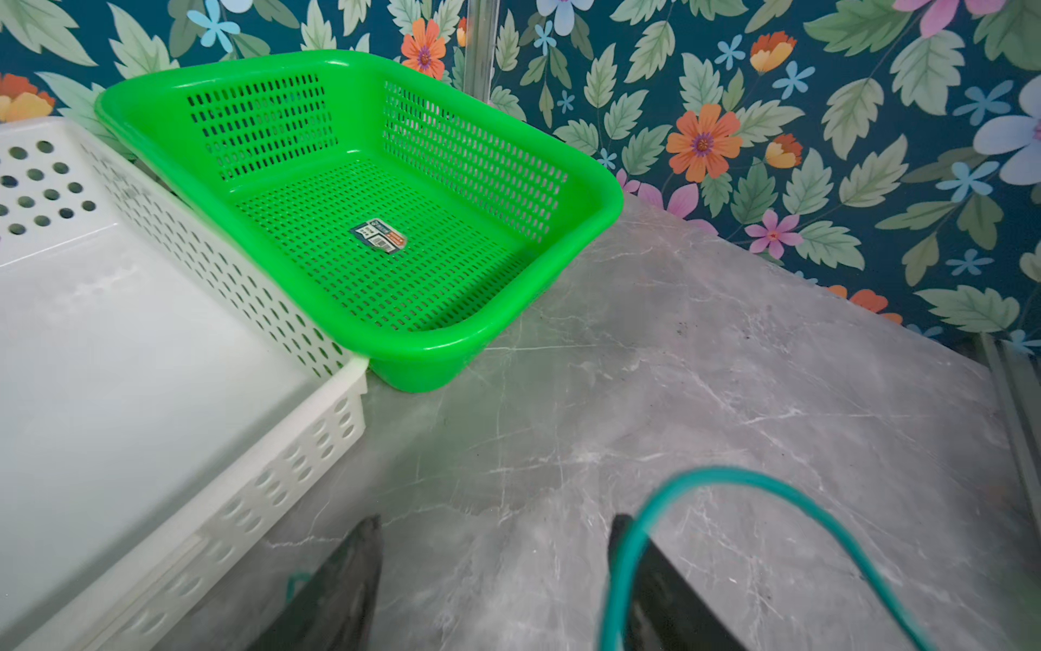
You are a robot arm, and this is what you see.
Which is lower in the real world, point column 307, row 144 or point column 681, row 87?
Point column 307, row 144
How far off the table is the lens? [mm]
237 millimeters
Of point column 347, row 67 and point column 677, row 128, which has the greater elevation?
Point column 347, row 67
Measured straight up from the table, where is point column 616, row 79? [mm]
101 millimeters
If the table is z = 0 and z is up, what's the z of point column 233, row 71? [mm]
101 millimeters
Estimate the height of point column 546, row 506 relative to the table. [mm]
0 millimeters
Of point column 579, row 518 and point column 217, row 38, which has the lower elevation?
Point column 579, row 518
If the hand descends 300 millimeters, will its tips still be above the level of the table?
No
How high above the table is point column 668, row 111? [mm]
88 millimeters
